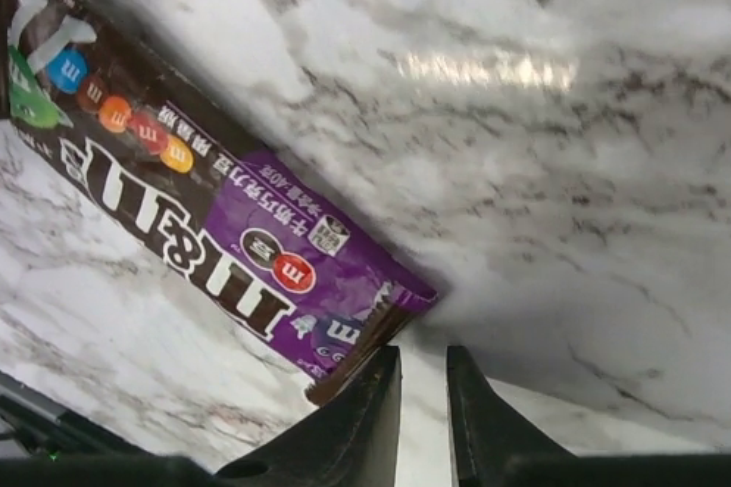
Q: Operator question: is the packet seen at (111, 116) on the right of the gripper?
A: no
Q: Report the distance the packet lies ahead of the fingertips along the gripper's heading.
A: 32 mm
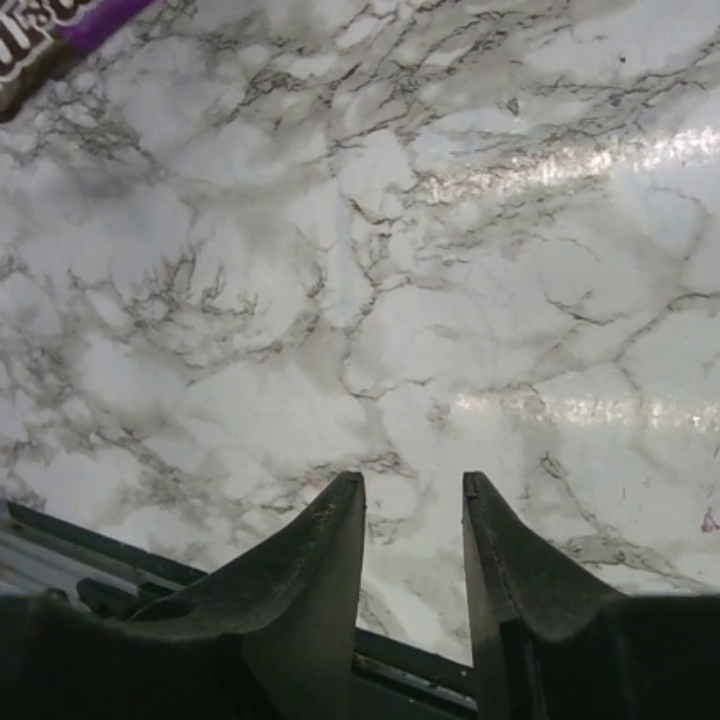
Q: Operator question: is the packet on the right of the gripper?
A: no
Q: Report the distance the packet lies ahead of the fingertips along the gripper's heading.
A: 187 mm
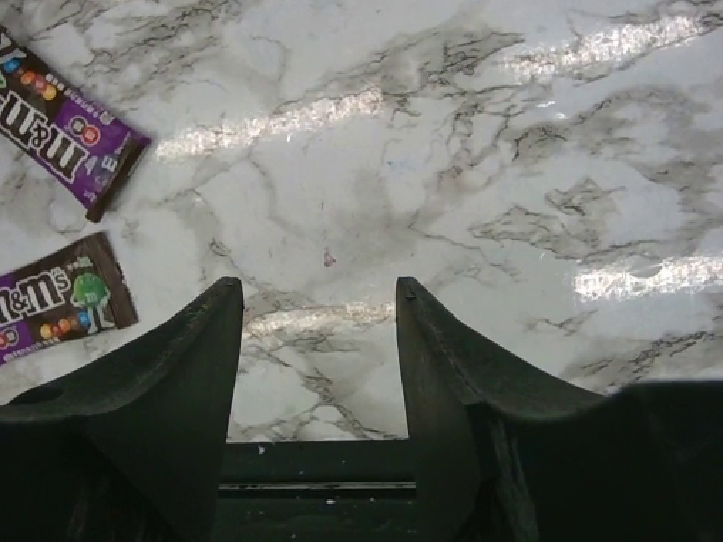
Q: Operator question: is the packet seen at (87, 148) on the right of the gripper?
A: no
Q: Report the distance the packet seen at (87, 148) lies ahead of the fingertips along the gripper's heading.
A: 166 mm
